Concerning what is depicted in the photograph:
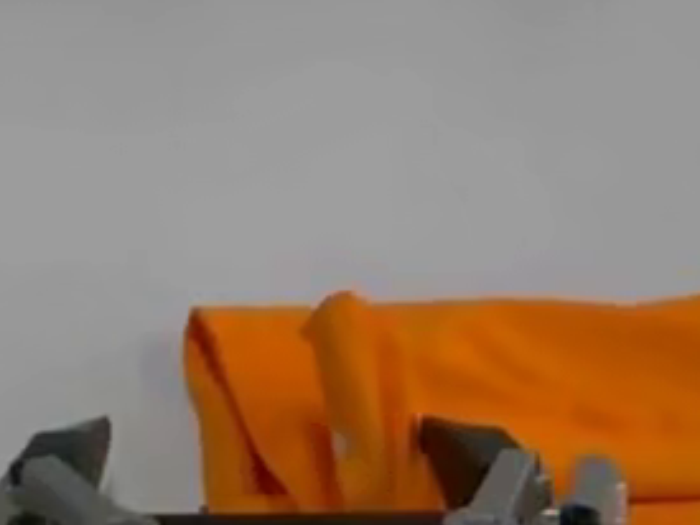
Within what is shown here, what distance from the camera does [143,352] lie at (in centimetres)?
27.6

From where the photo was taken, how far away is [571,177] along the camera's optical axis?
415 mm

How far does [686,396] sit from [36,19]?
36.4cm

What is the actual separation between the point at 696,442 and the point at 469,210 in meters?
0.135

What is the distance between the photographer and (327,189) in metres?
0.370

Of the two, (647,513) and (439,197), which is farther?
(439,197)

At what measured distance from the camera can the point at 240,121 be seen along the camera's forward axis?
0.399 m

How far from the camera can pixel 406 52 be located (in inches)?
19.14

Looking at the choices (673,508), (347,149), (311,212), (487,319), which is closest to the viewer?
(673,508)

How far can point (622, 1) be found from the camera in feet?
1.993

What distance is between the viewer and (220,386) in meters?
0.258

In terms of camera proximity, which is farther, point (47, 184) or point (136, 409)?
point (47, 184)

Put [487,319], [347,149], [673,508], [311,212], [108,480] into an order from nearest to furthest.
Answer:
[108,480] < [673,508] < [487,319] < [311,212] < [347,149]

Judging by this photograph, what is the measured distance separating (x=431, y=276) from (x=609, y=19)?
0.324 m

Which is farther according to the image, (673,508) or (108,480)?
(673,508)

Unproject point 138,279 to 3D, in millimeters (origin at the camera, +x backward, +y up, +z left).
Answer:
(-302, -6, 78)

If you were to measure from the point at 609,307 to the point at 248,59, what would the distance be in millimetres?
233

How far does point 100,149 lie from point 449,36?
0.802ft

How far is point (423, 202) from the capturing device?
1.230 ft

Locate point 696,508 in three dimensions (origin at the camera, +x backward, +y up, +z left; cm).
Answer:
(-26.5, -7.2, -10.0)

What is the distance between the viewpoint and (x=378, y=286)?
326 millimetres

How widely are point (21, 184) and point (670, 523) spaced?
260mm

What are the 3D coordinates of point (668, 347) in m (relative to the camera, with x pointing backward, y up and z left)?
(-0.312, -0.029, -0.109)
